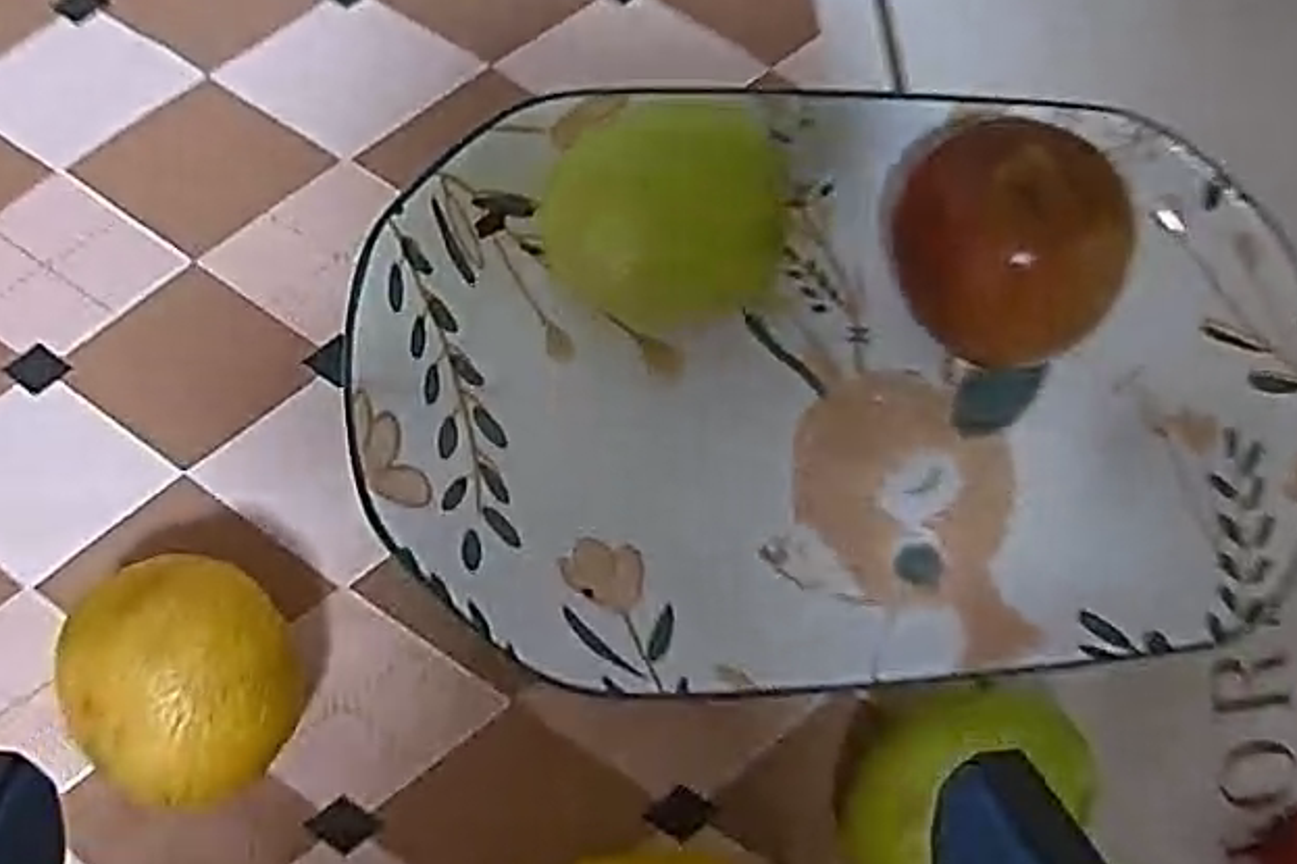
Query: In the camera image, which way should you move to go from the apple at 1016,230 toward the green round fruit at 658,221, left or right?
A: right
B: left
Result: B
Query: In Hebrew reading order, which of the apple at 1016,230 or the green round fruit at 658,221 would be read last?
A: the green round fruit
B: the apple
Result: A
